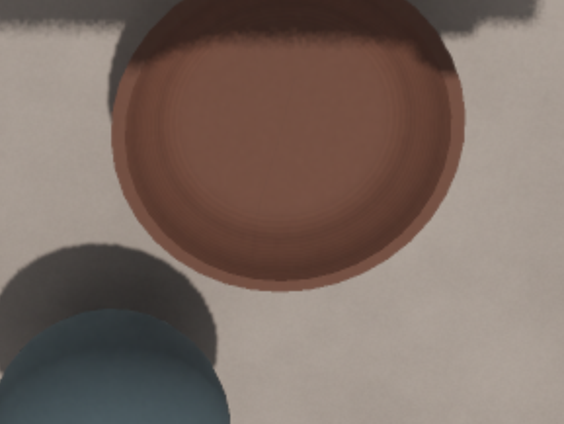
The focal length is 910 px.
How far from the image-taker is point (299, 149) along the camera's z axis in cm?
21.1

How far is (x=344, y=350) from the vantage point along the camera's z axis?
242mm

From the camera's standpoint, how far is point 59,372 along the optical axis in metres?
0.191

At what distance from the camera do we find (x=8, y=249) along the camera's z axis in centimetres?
22.0

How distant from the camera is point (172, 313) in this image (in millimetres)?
233
